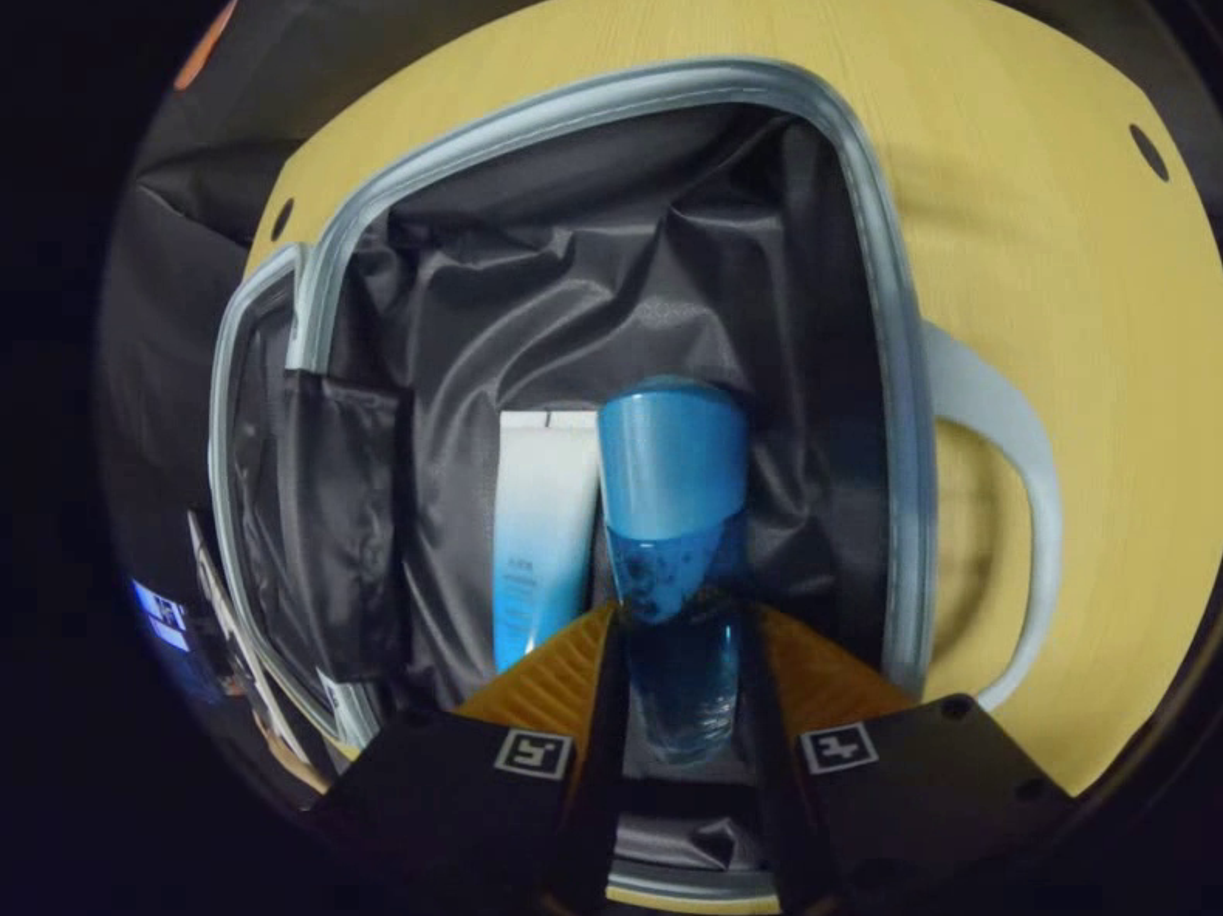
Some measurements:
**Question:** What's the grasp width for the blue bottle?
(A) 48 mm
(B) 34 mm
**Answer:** (B)

